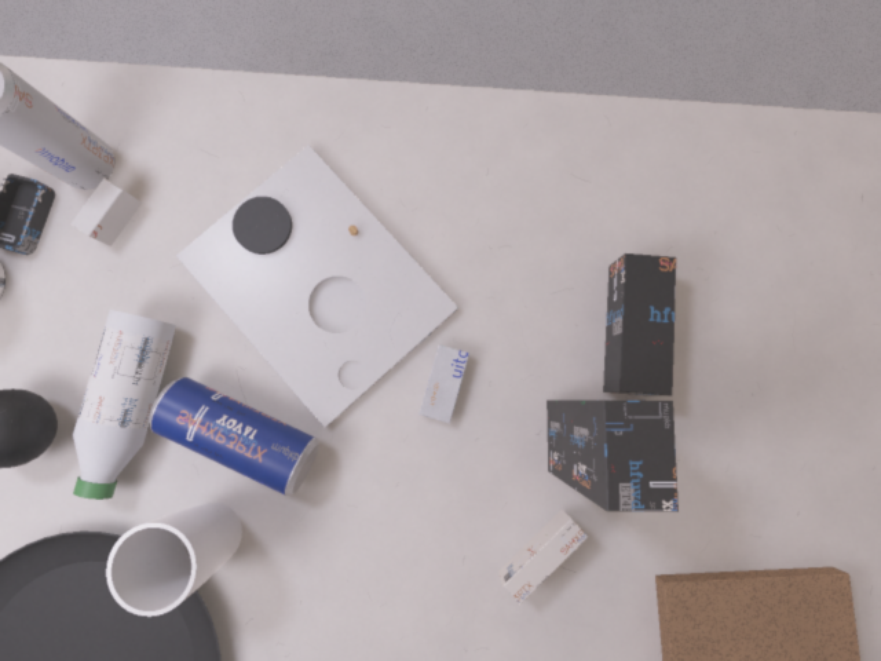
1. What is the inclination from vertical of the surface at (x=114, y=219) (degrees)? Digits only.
0
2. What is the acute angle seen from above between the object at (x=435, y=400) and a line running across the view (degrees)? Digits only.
74
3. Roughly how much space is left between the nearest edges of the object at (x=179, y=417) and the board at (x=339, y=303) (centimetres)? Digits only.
1.2
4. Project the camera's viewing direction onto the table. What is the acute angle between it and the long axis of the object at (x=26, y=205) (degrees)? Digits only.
15
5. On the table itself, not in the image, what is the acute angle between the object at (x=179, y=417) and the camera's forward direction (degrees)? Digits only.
65
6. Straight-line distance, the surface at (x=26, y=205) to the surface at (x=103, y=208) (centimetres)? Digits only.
9.9
